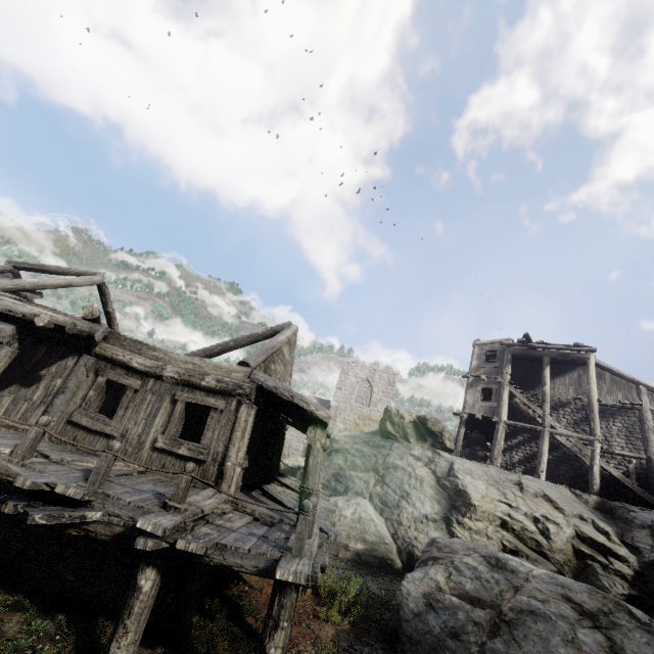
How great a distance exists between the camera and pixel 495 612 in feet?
22.7

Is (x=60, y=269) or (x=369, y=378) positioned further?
(x=369, y=378)

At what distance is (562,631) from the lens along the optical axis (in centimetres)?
600

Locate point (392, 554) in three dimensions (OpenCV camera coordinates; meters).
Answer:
(2.74, 9.44, 13.58)

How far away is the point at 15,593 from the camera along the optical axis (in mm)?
6672

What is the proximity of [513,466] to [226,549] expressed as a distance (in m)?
21.7

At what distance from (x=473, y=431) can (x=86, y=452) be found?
81.3 ft

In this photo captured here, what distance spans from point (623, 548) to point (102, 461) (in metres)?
18.5

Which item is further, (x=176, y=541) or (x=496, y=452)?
(x=496, y=452)

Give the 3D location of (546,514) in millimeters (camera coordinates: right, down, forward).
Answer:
(9384, 8028, 14000)

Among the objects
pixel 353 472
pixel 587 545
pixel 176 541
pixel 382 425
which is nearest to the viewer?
pixel 176 541

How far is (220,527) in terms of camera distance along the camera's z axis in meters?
6.04

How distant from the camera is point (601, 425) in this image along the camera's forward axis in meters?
20.1

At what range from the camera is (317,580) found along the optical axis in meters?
5.00

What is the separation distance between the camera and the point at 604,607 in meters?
6.14

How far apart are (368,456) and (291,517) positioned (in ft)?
38.2

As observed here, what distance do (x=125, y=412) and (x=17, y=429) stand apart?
8.19 ft

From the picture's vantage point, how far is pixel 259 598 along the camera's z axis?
8.90 m

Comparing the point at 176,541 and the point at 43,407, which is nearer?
the point at 176,541

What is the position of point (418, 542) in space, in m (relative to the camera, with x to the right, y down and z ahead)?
(3.87, 9.11, 13.84)

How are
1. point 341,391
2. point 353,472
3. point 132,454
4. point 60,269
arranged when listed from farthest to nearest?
point 341,391 → point 353,472 → point 60,269 → point 132,454

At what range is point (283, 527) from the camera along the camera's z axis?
709 centimetres

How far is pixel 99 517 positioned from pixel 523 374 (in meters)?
25.5
